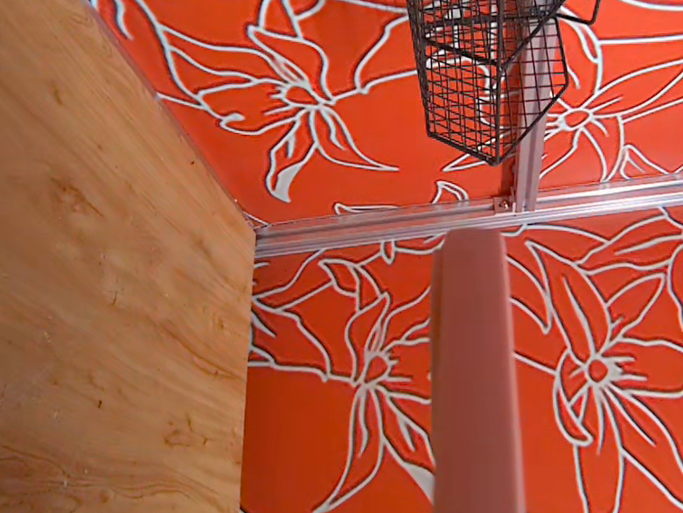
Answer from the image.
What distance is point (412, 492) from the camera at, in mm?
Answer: 758 millimetres.
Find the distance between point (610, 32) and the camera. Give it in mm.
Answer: 558 millimetres, roughly.
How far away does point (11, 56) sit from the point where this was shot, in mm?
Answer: Maybe 434 millimetres.
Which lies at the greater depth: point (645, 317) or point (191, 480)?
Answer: Point (645, 317).
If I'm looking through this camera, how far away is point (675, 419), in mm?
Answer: The camera is 703 millimetres from point (675, 419).
